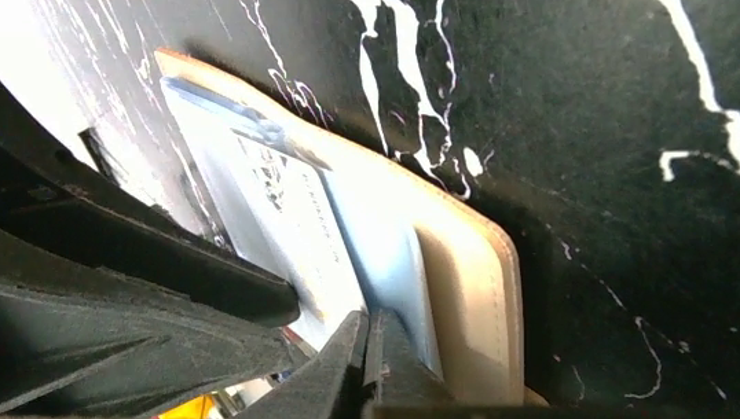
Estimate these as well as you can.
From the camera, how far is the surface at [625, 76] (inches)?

2.5 inches.

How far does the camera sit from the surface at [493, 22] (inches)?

3.0 inches.

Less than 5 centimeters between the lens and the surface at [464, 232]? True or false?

False.

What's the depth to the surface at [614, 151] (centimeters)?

7.0 centimeters.

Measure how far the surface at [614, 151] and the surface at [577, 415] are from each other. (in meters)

0.045 meters.

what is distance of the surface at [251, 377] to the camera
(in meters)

0.174 meters.

